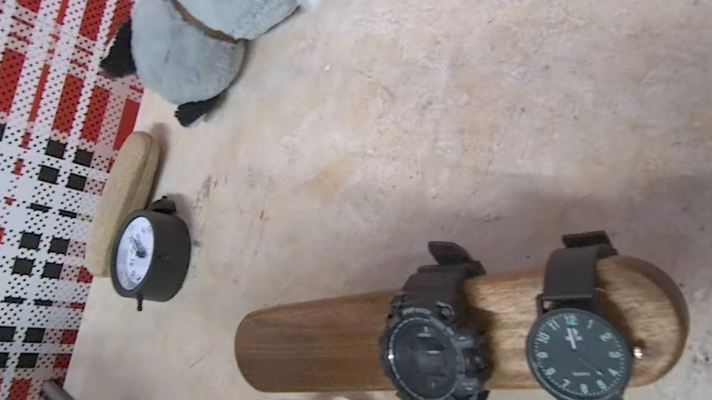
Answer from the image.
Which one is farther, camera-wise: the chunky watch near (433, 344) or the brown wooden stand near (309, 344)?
the brown wooden stand

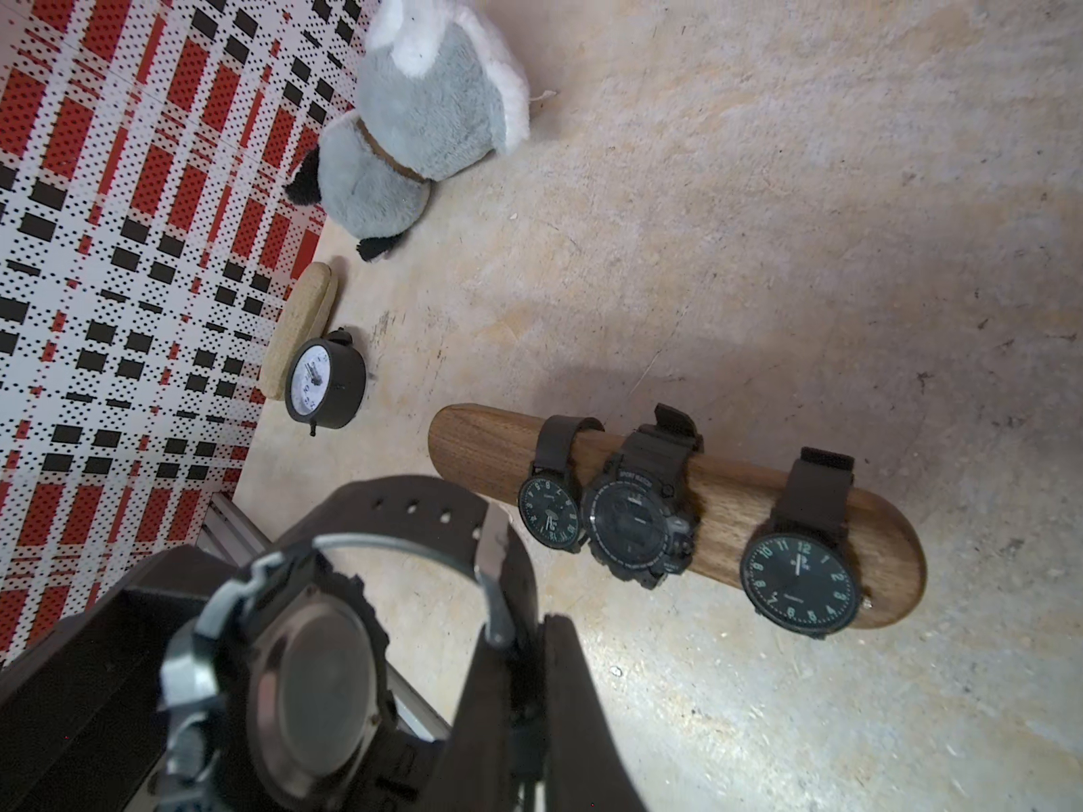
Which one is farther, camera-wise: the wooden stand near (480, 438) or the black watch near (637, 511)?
the wooden stand

